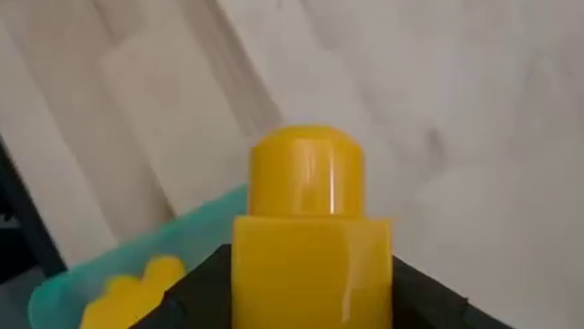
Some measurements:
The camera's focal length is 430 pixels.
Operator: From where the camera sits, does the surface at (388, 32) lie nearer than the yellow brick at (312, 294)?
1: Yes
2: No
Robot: 2
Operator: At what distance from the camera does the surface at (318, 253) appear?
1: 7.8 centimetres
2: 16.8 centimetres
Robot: 1
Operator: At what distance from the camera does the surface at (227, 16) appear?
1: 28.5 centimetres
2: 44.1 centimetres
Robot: 1
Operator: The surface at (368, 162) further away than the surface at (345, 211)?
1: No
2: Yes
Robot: 2
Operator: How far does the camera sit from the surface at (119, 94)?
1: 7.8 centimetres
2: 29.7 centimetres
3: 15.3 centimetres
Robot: 2
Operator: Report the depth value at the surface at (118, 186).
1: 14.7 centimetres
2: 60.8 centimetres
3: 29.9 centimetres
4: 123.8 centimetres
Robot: 3
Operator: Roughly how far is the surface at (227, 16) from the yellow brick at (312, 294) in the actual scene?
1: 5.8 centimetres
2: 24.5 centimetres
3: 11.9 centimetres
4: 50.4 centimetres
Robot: 2
